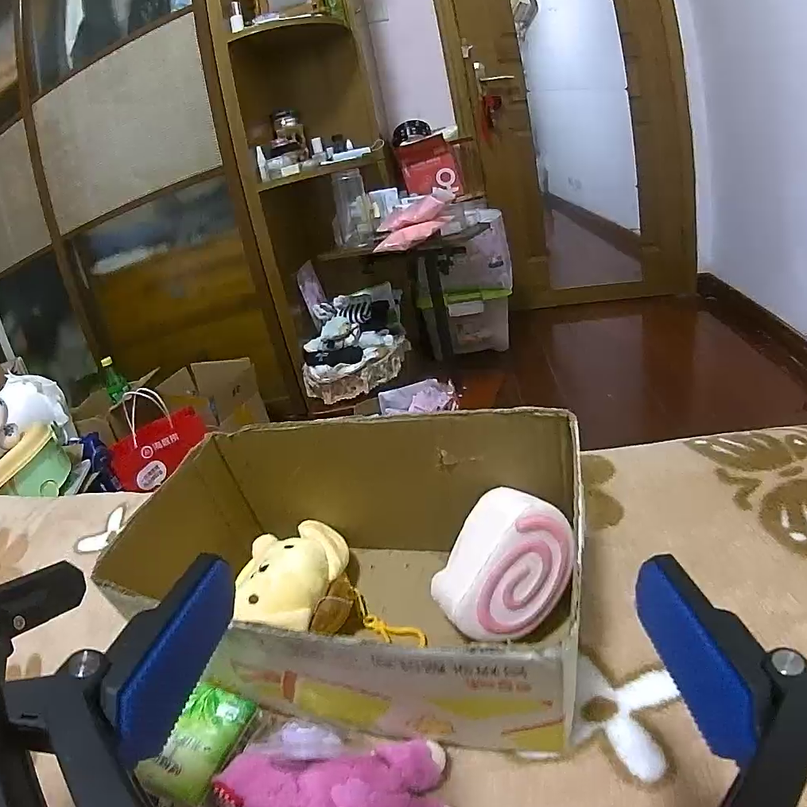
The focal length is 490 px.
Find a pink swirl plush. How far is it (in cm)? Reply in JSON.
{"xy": [506, 574], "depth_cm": 23.4}
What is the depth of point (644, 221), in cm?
170.3
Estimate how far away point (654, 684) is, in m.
0.210
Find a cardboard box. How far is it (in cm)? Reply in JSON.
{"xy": [396, 481], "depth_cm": 30.2}
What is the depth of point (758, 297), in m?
1.439
